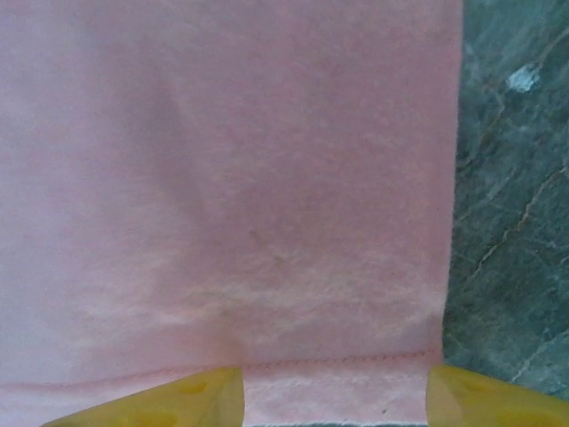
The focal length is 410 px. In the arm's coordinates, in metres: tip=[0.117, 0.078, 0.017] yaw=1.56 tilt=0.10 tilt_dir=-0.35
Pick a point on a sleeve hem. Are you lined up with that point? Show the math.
Sleeve hem: at (340, 386)
Going straight down, the gripper lands at: (335, 357)
Gap right in the image: about 0.001 m
Gap up in the image: about -0.010 m
Image right, in the arm's axes = (cos(yaw), sin(yaw)) = (cos(1.56), sin(1.56)) = (0.011, 1.000)
Image up, in the arm's axes = (-sin(yaw), cos(yaw)) = (-1.000, 0.011)
Move = gap right * image right + gap up * image up = 0.001 * (0.011, 1.000) + (-0.010) * (-1.000, 0.011) = (0.010, 0.001) m
New position = tip + move = (0.117, 0.078) + (0.010, 0.001) = (0.127, 0.079) m
Distance to move = sqrt(0.010^2 + 0.001^2) = 0.010 m
Lined up (within 0.02 m)? 0.010 < 0.02, so yes
